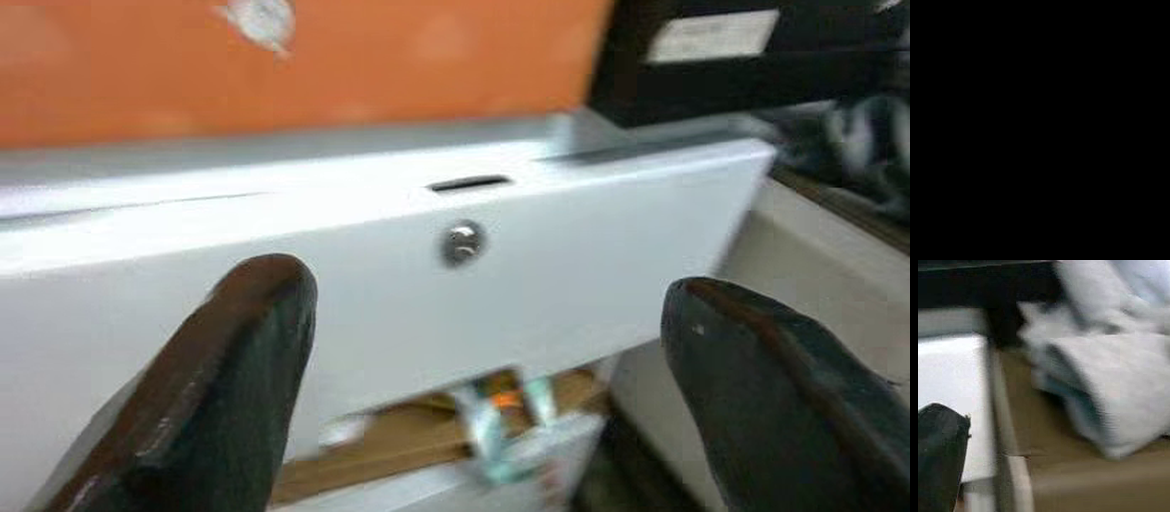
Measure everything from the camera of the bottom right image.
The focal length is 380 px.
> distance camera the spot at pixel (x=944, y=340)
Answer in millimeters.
roughly 293 mm
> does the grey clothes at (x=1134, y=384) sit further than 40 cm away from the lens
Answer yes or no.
no
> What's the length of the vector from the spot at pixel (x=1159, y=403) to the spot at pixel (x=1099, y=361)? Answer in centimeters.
roughly 3.5 cm
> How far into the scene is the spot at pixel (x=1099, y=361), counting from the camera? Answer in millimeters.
roughly 180 mm
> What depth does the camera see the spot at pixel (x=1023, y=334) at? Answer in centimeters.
roughly 31.0 cm
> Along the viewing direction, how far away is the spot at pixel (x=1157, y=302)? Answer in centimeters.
roughly 26.8 cm
